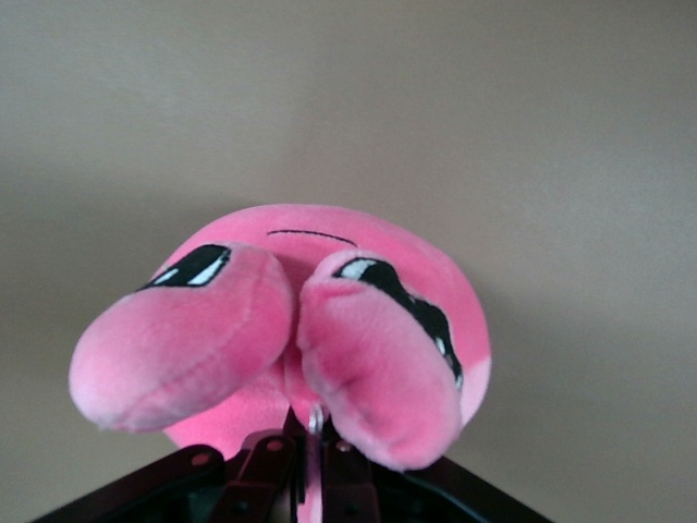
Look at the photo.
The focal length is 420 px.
Pixel [280, 382] is how far from pixel [430, 354]?
(A) 54 millimetres (B) 433 millimetres (C) 108 millimetres (D) 216 millimetres
=> (A)
How far is it from pixel [307, 321] over to pixel [141, 99]?
(A) 230 millimetres (B) 111 millimetres
=> (A)
what's the real distance pixel [502, 83] to pixel [196, 74]
(A) 194 millimetres (B) 105 millimetres (C) 356 millimetres
=> (A)
